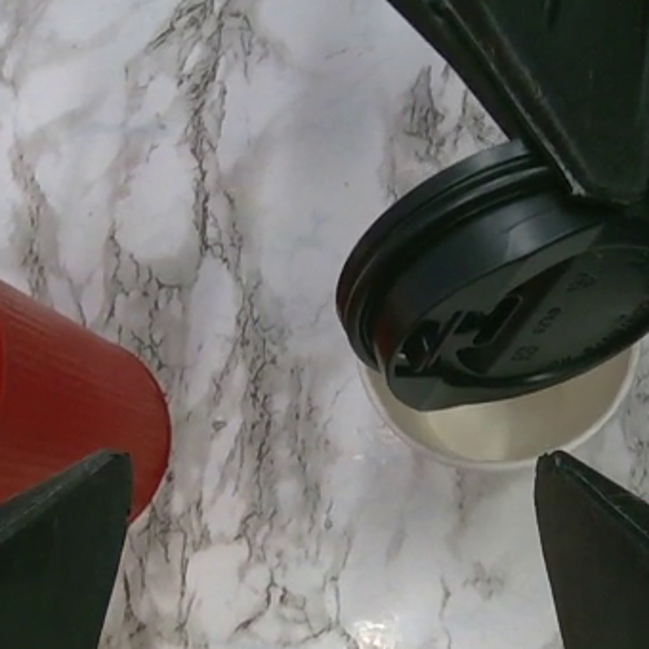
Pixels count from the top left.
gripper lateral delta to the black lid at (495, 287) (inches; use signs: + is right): +1.3
